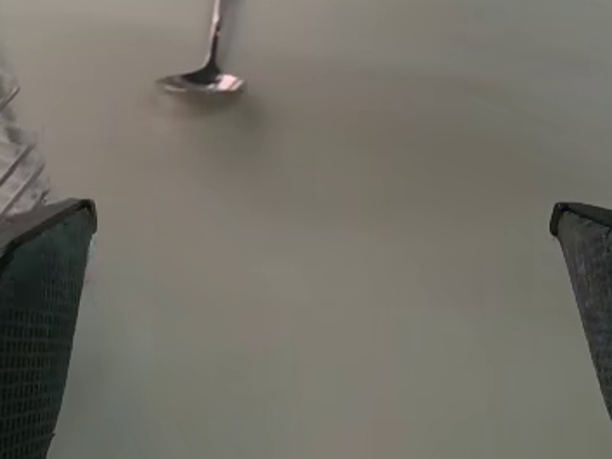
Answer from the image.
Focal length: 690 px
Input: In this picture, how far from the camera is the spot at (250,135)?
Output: 0.302 m
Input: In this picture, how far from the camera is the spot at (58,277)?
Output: 0.084 m
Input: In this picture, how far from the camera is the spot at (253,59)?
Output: 0.330 m
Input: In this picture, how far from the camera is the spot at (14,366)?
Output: 0.071 m
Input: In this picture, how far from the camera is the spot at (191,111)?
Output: 0.308 m
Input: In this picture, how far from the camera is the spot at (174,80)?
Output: 0.311 m
